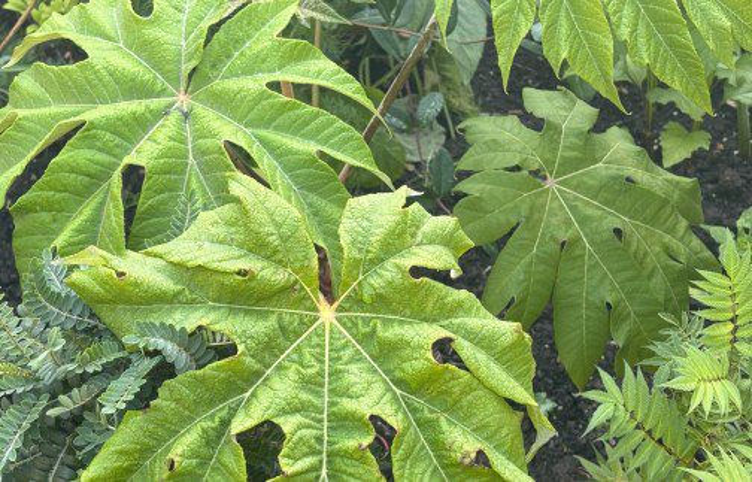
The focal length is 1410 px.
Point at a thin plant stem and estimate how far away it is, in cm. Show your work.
Pixel: (394, 88)
Edge pixels: (340, 179), (434, 15)
Apparent span = sqrt((434 - 340)^2 + (179 - 15)^2) = 189 px
Physical span: about 25.0 cm
Depth = focal length * physical span / apparent span = 1410 * 25.0 / 189 = 186.5 cm
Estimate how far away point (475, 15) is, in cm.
220.2
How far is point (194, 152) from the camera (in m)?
1.632
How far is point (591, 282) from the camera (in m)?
1.842
